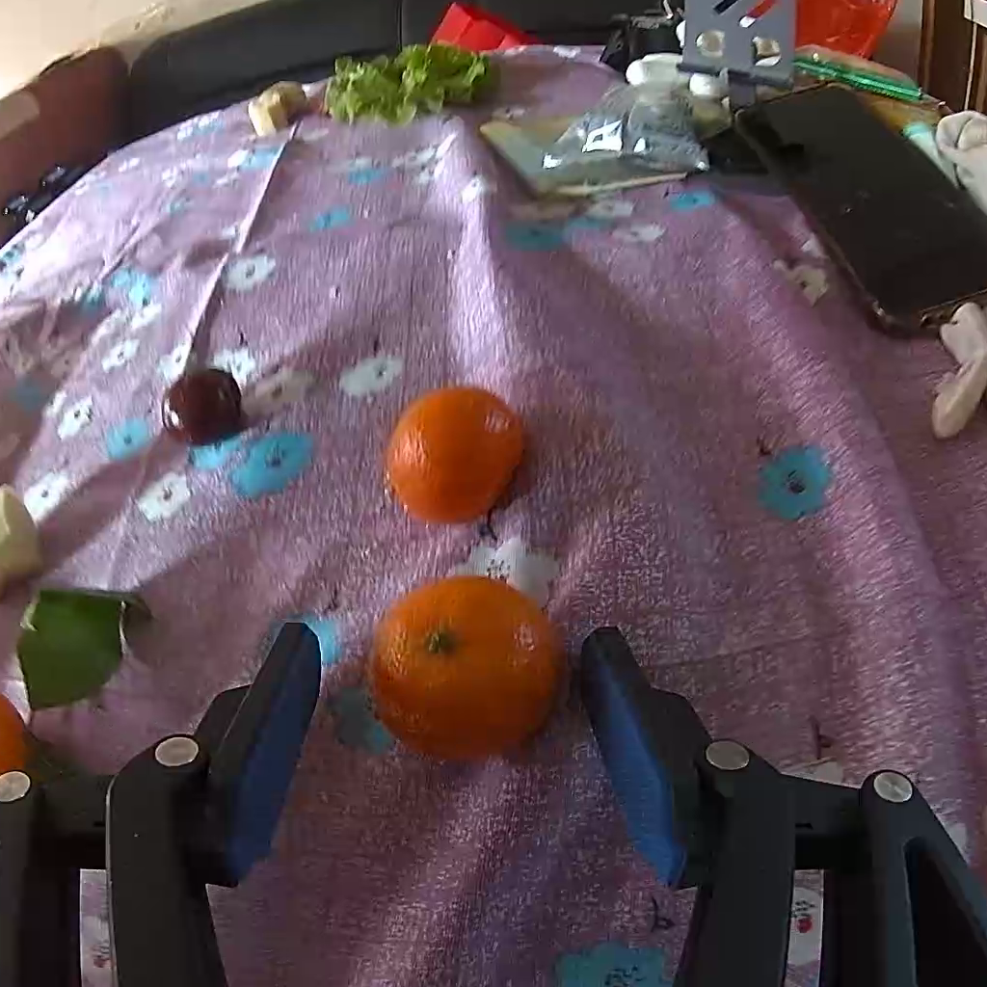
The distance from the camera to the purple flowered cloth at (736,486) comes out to 14 cm.
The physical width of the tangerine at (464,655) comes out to 4 cm.
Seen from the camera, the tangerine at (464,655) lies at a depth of 10 cm.
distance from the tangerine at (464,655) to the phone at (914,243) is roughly 22 cm
